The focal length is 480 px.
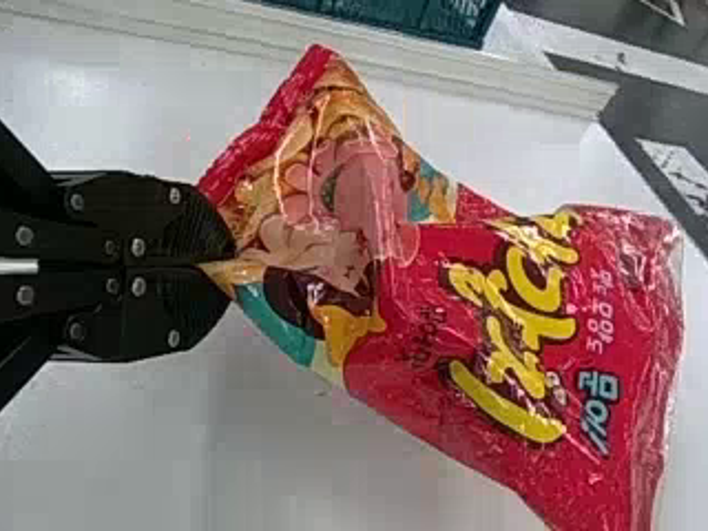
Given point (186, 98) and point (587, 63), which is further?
point (587, 63)

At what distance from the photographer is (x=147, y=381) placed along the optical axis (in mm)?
220

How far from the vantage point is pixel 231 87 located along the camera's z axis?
39.0 cm

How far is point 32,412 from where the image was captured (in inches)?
7.88

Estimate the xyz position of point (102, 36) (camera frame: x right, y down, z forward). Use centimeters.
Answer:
(-19.7, -18.1, 38.8)

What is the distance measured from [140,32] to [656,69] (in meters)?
4.000

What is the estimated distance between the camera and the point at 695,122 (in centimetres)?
290.0

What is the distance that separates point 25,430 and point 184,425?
0.191 feet

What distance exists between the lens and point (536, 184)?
1.392 feet

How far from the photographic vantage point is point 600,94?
1.768ft

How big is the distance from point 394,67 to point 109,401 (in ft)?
1.272

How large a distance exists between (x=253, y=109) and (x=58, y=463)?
0.900 feet

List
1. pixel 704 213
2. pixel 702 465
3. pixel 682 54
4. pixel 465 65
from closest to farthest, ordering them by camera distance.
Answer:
pixel 702 465 < pixel 465 65 < pixel 704 213 < pixel 682 54

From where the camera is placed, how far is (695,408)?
302 mm

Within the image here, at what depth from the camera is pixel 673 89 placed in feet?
10.449

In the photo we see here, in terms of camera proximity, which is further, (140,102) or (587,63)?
(587,63)

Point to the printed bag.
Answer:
(405, 255)

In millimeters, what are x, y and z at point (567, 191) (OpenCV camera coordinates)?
(198, -69, 432)
